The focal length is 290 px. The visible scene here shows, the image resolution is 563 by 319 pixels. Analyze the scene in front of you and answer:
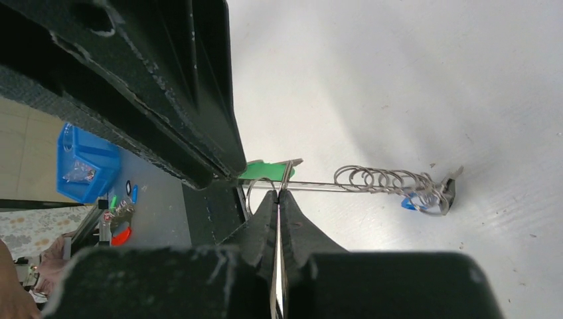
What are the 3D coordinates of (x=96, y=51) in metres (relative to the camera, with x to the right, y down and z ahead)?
(-0.052, -0.031, 0.080)

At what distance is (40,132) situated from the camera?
2450mm

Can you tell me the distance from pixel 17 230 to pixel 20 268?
1663 mm

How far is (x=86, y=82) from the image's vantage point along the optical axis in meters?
0.095

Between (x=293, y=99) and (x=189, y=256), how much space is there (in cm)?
37.0

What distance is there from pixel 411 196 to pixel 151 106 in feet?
0.777

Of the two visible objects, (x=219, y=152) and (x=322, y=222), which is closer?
(x=219, y=152)

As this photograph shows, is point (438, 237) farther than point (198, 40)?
Yes

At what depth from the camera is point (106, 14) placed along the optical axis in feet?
0.245

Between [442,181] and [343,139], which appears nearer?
[442,181]

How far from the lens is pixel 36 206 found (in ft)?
7.306

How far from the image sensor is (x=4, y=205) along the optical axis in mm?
2091

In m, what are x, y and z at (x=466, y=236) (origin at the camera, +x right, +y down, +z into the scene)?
(0.150, 0.061, 0.231)

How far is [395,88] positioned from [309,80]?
118 millimetres

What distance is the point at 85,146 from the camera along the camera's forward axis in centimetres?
75.2

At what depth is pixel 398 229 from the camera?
0.269 m

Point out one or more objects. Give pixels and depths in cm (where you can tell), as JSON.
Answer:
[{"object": "keyring", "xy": [388, 181]}, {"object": "blue key", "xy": [407, 203], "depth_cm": 26.6}]

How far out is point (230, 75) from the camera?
0.132m
